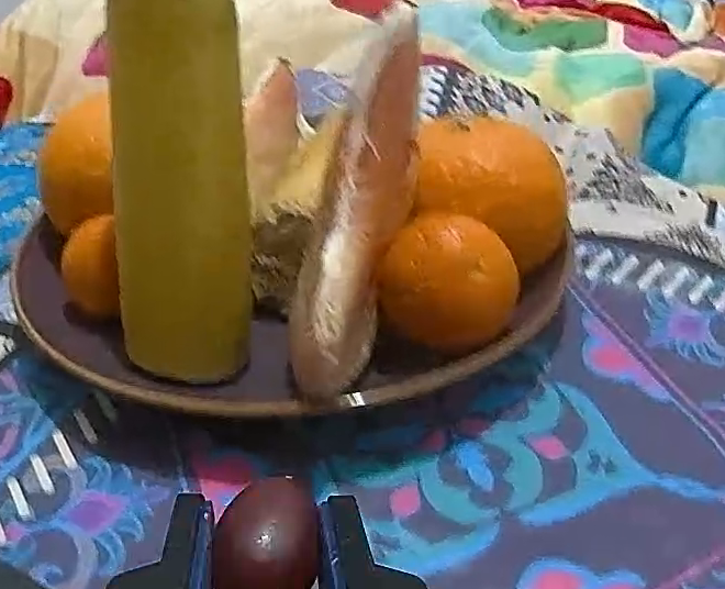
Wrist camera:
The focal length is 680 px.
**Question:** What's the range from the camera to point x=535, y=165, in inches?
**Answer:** approximately 7.9 in

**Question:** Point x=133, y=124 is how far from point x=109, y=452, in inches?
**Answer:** approximately 3.5 in

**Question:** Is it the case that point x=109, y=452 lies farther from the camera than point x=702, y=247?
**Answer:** no

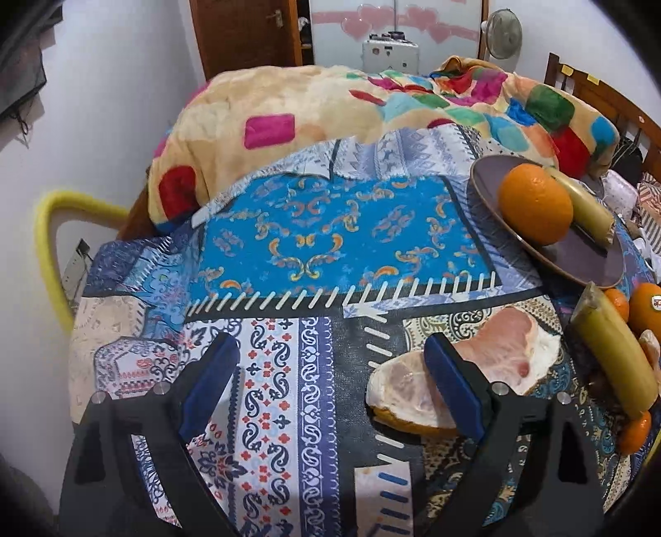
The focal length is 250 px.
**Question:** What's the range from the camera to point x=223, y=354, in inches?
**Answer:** approximately 3.7 in

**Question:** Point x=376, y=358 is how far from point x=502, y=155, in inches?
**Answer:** approximately 10.7 in

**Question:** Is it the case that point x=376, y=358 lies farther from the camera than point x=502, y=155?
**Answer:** no

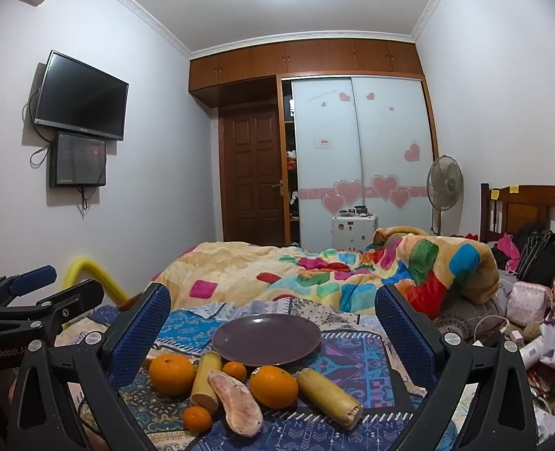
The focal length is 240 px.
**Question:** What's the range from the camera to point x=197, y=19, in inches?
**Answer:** approximately 62.6 in

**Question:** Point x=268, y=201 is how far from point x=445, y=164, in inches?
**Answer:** approximately 79.1 in

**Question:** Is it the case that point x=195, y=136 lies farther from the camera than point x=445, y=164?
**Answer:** yes

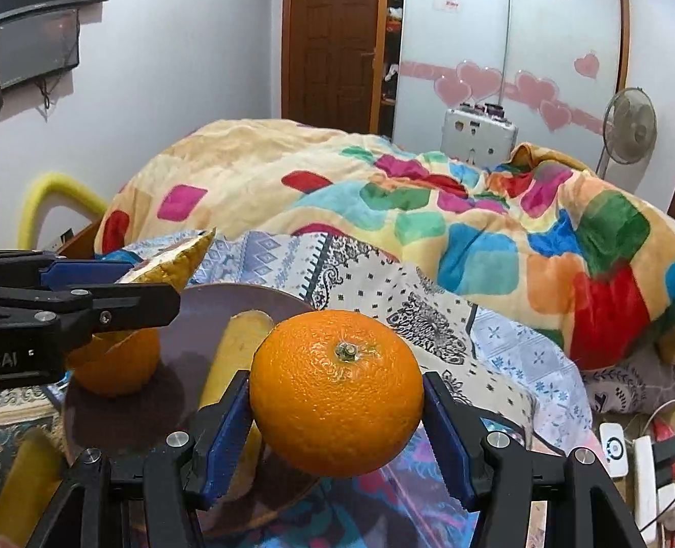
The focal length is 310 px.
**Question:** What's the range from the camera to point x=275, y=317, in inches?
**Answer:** approximately 9.0 in

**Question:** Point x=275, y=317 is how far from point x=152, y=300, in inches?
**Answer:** approximately 4.8 in

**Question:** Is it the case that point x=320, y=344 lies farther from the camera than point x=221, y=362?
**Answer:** no

